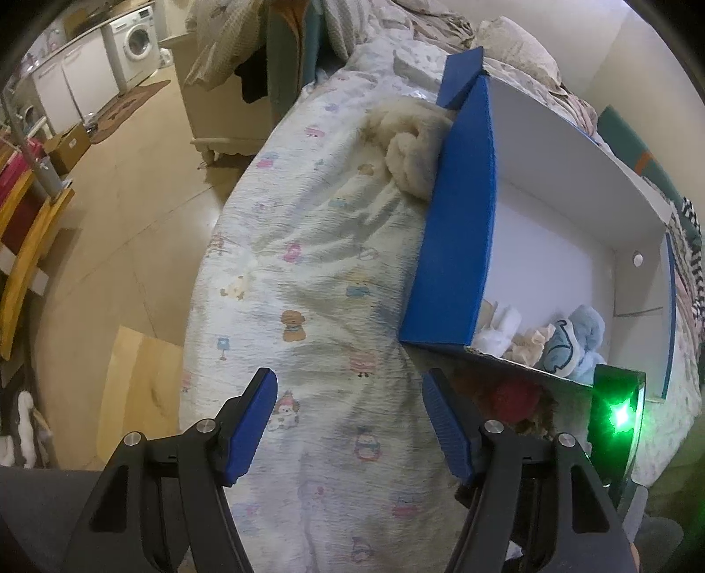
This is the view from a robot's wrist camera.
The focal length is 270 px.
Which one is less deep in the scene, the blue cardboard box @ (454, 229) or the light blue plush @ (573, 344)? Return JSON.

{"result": "blue cardboard box"}

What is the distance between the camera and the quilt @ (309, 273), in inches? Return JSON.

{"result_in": 8.9}

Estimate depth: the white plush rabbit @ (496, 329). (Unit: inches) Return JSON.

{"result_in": 8.9}

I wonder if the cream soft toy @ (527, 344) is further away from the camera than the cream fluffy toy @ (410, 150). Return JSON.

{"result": false}

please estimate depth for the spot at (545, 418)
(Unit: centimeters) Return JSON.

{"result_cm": 19.6}

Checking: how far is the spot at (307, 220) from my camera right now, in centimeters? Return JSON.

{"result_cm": 24.6}

